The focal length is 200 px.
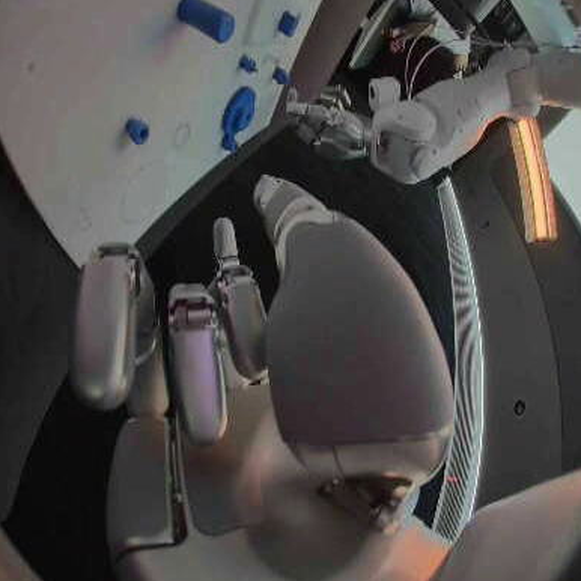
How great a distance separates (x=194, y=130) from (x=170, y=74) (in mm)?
80

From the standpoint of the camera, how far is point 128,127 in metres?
0.090

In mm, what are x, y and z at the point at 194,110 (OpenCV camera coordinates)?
(-95, -142, 155)

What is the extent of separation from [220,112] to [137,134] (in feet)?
0.465

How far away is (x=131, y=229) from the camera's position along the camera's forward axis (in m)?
0.173

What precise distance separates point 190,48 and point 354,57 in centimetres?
186.7

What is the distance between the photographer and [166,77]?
98mm

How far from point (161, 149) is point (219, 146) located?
12.2 cm

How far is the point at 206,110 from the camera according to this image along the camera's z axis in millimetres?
172

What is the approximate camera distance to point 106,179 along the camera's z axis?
10.4cm

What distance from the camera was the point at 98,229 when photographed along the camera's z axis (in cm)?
12.3

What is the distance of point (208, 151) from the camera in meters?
0.234

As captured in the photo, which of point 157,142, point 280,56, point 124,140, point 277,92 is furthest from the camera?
point 277,92

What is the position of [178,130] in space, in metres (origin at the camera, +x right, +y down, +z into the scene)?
(-0.109, -0.123, 0.153)

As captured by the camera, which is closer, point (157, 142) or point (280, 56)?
point (157, 142)

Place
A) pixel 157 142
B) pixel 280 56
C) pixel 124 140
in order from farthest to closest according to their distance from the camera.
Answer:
pixel 280 56 → pixel 157 142 → pixel 124 140

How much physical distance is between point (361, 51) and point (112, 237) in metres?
1.985

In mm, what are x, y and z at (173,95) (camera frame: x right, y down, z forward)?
(-95, -127, 118)

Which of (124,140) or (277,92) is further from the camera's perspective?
(277,92)

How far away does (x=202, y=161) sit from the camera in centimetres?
23.7

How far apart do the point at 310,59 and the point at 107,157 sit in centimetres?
41.4

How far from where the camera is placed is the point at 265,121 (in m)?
0.347

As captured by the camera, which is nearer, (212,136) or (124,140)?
(124,140)
